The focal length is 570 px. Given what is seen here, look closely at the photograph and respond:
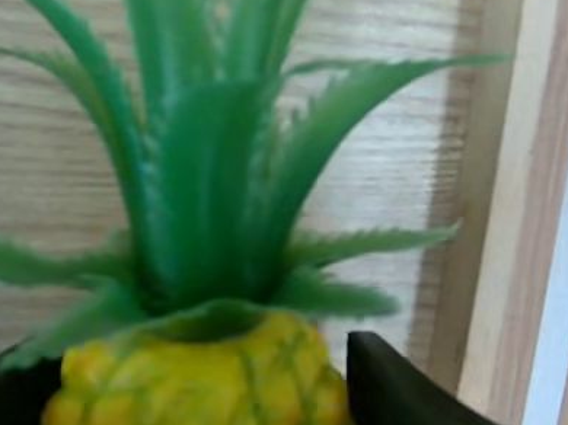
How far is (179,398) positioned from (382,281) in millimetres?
68

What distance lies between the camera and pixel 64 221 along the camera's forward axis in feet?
0.39

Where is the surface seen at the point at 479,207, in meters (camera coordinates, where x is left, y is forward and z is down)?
(-0.044, 0.127, -0.001)

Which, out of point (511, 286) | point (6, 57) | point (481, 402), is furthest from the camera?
point (511, 286)

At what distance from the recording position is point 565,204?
0.506 feet

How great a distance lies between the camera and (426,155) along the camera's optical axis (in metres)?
0.13

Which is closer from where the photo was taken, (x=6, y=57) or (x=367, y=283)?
(x=6, y=57)

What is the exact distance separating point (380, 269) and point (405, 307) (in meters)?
0.01

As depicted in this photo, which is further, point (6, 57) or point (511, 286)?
point (511, 286)

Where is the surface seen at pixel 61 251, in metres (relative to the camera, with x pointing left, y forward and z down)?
(0.048, 0.121, 0.008)

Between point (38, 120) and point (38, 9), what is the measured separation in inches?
0.86

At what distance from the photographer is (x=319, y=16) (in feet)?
0.40

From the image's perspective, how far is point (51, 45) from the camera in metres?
0.11

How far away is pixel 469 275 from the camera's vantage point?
13.0cm

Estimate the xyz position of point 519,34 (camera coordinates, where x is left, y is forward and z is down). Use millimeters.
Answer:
(-49, 116, -37)

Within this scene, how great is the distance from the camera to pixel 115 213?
0.12 metres

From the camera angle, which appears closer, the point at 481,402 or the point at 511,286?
the point at 481,402

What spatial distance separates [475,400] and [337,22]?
0.303 feet

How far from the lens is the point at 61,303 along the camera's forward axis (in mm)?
124

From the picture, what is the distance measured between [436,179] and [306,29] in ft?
0.15

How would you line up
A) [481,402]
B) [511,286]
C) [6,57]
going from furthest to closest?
1. [511,286]
2. [481,402]
3. [6,57]

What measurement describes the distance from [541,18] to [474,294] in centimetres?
6.1

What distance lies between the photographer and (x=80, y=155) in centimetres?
11.8
